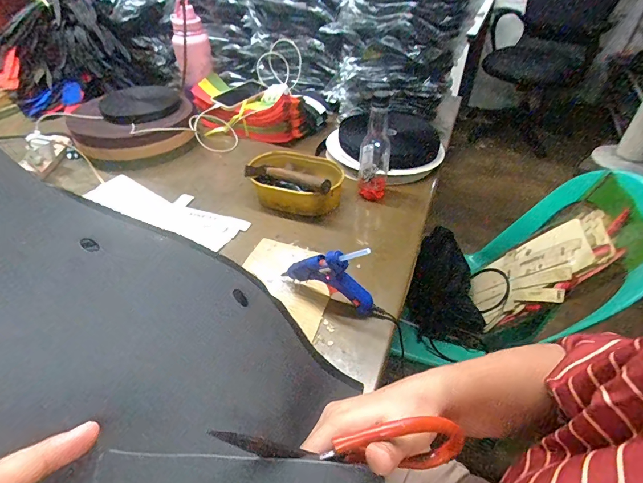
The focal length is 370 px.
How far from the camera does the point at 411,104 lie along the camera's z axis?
924 mm

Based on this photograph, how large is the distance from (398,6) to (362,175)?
14.30 inches

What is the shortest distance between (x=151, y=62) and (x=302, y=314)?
900 mm

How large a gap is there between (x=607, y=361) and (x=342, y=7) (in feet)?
2.65

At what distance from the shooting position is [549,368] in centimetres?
34.5

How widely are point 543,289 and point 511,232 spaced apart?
0.37 meters

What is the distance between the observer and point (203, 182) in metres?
0.76

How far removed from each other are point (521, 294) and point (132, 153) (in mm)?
895

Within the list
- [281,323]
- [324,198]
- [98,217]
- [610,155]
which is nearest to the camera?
[98,217]

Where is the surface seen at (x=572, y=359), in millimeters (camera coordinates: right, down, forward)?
(230, 108, 335)

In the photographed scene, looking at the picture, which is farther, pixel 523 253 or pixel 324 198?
pixel 523 253

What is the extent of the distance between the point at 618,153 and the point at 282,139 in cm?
184.0

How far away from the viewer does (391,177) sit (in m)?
0.78

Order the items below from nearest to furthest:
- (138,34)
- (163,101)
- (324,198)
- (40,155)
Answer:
(324,198) < (40,155) < (163,101) < (138,34)

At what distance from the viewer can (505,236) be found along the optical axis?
1073mm

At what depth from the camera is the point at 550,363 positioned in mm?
350

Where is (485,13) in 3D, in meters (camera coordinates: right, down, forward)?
(0.870, -1.202, 1.934)

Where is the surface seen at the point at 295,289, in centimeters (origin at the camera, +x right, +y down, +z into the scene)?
(-4.0, 7.4, 55.8)

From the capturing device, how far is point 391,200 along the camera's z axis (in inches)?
29.98

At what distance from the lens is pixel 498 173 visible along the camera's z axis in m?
1.52

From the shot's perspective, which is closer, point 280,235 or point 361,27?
point 280,235

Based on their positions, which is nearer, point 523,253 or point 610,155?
point 523,253

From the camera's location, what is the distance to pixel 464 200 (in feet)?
5.34
